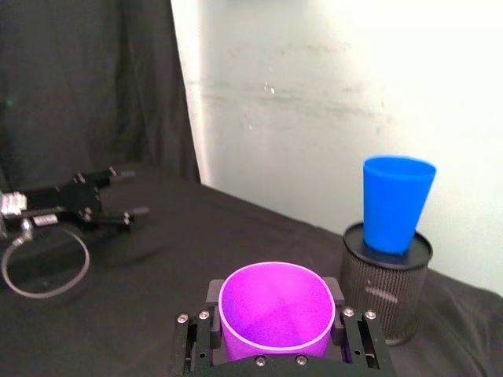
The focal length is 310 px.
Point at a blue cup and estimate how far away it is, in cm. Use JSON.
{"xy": [397, 182], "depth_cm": 25.9}
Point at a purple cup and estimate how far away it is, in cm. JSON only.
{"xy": [277, 305], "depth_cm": 16.6}
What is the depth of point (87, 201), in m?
0.373
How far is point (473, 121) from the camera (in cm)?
57.5
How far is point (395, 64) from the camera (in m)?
0.631
